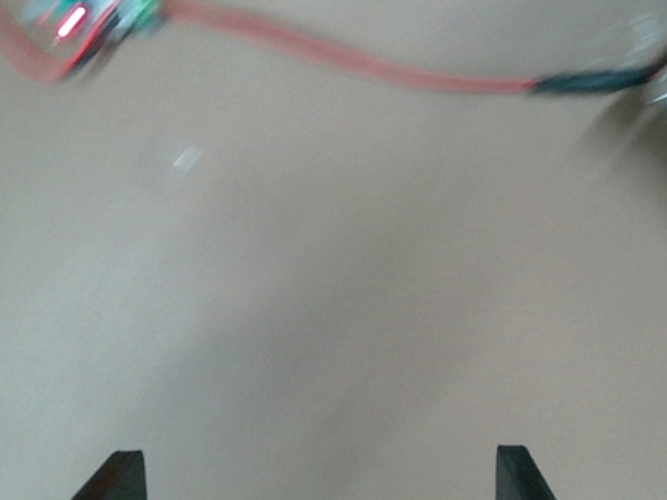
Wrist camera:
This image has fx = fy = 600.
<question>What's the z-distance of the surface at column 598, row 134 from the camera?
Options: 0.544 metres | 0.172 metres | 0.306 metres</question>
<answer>0.306 metres</answer>
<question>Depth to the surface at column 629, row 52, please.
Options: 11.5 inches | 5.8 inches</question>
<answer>11.5 inches</answer>
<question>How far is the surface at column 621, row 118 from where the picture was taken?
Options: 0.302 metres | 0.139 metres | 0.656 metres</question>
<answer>0.302 metres</answer>
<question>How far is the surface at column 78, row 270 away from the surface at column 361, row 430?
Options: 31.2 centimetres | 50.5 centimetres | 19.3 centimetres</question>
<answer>19.3 centimetres</answer>
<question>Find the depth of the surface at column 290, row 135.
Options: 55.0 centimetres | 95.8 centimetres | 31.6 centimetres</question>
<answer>31.6 centimetres</answer>
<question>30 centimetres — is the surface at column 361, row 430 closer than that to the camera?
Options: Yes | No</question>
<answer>No</answer>
